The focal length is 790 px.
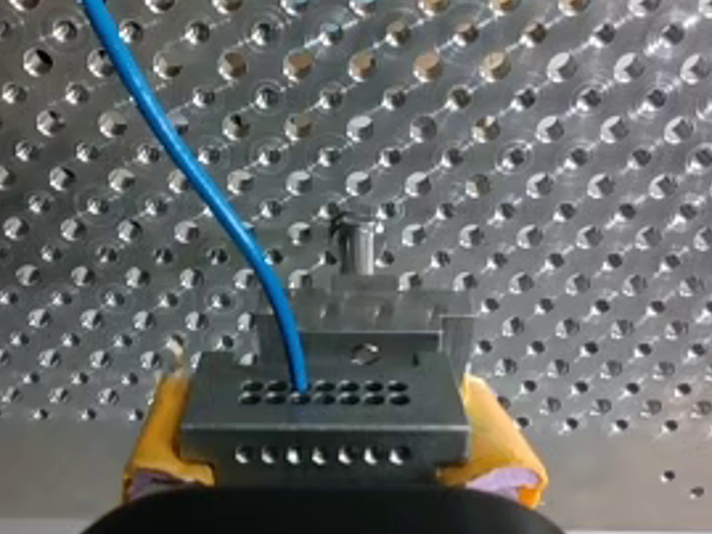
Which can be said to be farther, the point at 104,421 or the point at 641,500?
the point at 641,500

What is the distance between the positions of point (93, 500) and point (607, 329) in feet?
0.79

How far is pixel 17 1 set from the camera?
0.24m

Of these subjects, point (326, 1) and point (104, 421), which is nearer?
point (326, 1)

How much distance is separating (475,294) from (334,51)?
106mm

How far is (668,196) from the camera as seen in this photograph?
0.908ft

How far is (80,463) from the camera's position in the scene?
0.35 m

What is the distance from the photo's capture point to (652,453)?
34.7 cm

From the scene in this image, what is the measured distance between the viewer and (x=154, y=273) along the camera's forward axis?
292mm

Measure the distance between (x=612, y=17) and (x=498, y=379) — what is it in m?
0.14

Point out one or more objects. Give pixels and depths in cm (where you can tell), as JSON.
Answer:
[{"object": "stepped metal block", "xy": [363, 310]}, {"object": "perforated worktop", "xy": [607, 149], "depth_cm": 26.6}, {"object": "blue cable", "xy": [186, 165]}, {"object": "connector", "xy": [324, 408], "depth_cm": 11.6}]

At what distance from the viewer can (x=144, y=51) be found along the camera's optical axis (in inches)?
9.67

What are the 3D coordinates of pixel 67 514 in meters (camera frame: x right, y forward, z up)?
(-0.137, 0.370, -0.118)

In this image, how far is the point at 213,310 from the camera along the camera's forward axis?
0.30m

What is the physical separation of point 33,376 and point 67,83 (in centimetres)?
13.3

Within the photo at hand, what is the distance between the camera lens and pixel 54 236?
28.2 cm

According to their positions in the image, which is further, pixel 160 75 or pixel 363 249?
pixel 363 249

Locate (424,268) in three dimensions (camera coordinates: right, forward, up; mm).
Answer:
(25, 292, -1)
